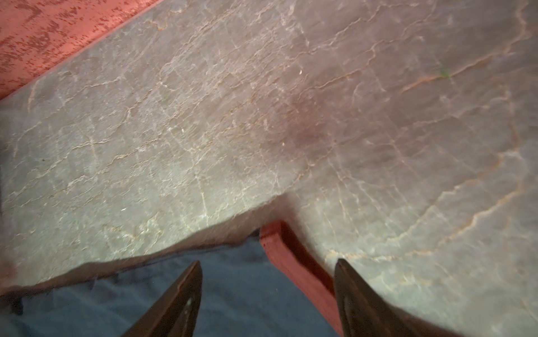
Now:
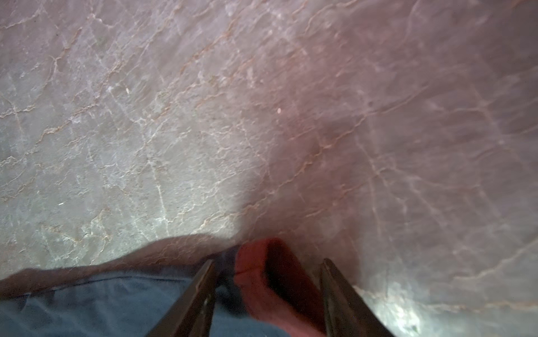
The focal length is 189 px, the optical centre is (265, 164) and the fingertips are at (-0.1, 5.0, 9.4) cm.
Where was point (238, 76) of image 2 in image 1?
[258, 123]
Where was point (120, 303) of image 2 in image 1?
[173, 275]
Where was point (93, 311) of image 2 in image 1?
[150, 285]
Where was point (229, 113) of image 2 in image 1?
[252, 145]
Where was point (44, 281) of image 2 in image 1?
[103, 270]
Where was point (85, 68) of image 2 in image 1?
[151, 115]
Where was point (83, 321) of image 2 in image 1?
[142, 293]
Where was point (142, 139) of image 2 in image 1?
[192, 162]
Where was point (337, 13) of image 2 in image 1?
[315, 91]
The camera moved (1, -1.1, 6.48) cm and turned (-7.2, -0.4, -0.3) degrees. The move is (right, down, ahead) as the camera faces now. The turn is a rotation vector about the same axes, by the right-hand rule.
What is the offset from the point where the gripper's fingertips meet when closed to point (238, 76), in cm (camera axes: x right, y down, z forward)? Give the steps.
Match in image 1: (258, 123)
Lens distortion: small
Without the rotation = (258, 123) rotated by (7.2, 0.4, 0.3) degrees = (259, 97)
Shift in x = 259 − 238 = 21 px
Pixels from centre = 259 − 265 = -6 px
Depth = (focal length × move right − pixels from centre × move ahead) ÷ shift = (189 × 1 − (-6) × 6.48) ÷ 21 = (189 − (-38.88)) ÷ 21 = 227.88 ÷ 21 = 10.9 cm
Right of the camera ≈ -1.5 cm
Down from the camera ≈ -4.7 cm
Offset = (right, down, depth) − fingertips = (-1.5, -4.7, 10.9) − (-0.1, 5.0, 9.4) = (-1.4, -9.7, 1.5) cm
If I closed now, would that point be between the fingertips? no
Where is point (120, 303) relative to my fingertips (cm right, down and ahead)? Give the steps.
Match in image 1: (173, 275)
Lens distortion: small
Without the rotation = (173, 275) rotated by (7.2, 0.4, 0.3) degrees = (180, 244)
Shift in x = 180 − 120 = 60 px
Pixels from centre = 180 − 265 = -85 px
Depth = (focal length × move right − pixels from centre × move ahead) ÷ shift = (189 × 1 − (-85) × 6.48) ÷ 60 = (189 − (-550.8)) ÷ 60 = 739.8 ÷ 60 = 12.3 cm
Right of the camera ≈ -9.5 cm
Down from the camera ≈ 8.5 cm
Offset = (right, down, depth) − fingertips = (-9.5, 8.5, 12.3) − (-0.1, 5.0, 9.4) = (-9.4, 3.5, 2.9) cm
If I closed now, would that point be between the fingertips? no
